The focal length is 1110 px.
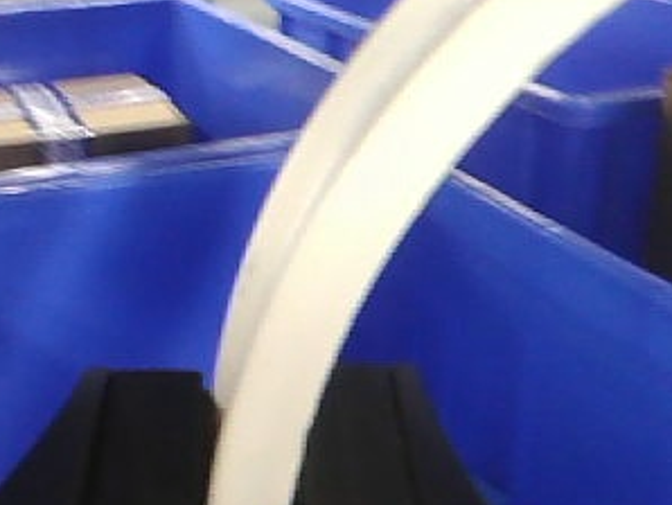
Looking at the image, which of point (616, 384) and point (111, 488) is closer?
point (111, 488)

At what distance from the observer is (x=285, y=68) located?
2.736 feet

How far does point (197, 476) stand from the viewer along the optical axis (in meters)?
0.099

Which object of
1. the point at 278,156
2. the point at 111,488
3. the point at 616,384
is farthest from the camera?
the point at 278,156

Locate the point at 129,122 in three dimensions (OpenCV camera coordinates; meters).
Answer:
(-0.165, -0.103, 0.873)

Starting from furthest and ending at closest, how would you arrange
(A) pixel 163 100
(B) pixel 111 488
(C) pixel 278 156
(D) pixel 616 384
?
(A) pixel 163 100, (C) pixel 278 156, (D) pixel 616 384, (B) pixel 111 488

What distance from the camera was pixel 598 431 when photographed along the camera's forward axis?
515mm

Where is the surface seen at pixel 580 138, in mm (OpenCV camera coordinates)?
(151, -72, 704)

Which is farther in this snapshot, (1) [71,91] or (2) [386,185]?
(1) [71,91]

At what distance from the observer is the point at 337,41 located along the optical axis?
0.988 metres

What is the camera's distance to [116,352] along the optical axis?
0.622 metres

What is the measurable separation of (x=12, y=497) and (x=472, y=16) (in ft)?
0.205

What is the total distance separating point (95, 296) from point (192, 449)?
0.518m

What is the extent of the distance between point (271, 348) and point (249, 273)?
11 millimetres

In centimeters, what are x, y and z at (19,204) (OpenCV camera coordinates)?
(-16.5, -2.4, 56.8)

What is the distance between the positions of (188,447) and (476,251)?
0.479 m

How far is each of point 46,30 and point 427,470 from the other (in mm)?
893

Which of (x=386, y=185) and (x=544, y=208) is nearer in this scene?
(x=386, y=185)

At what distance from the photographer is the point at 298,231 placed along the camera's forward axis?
11.5 centimetres

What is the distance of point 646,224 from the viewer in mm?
744

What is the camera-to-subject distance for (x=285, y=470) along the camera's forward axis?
0.331ft

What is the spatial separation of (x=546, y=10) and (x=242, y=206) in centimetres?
51.1

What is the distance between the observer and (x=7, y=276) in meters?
0.577
